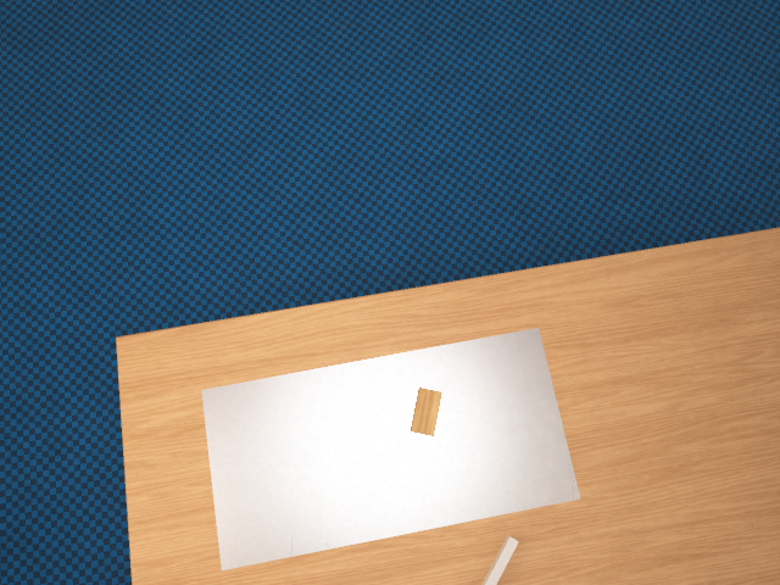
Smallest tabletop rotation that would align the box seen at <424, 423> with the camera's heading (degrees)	11 degrees
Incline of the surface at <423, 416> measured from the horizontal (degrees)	0 degrees
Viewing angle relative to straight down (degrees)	13 degrees
